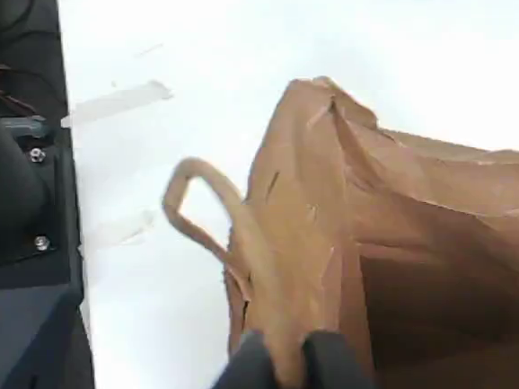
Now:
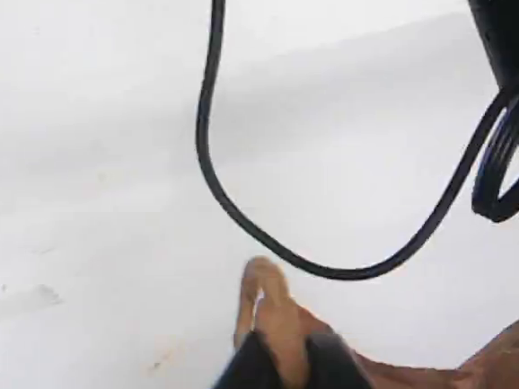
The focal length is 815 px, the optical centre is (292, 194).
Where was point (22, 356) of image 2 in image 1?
[137, 147]
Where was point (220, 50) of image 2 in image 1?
out of view
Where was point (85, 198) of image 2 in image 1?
out of view
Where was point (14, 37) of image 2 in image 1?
out of view
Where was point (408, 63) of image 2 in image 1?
out of view
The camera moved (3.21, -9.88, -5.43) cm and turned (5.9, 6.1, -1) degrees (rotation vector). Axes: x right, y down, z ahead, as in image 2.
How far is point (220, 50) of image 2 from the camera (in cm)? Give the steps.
In image 1: out of view, so can't triangulate
Depth by eye: about 83.7 cm
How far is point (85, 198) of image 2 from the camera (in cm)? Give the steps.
In image 1: out of view, so can't triangulate
Depth by eye: about 72.1 cm
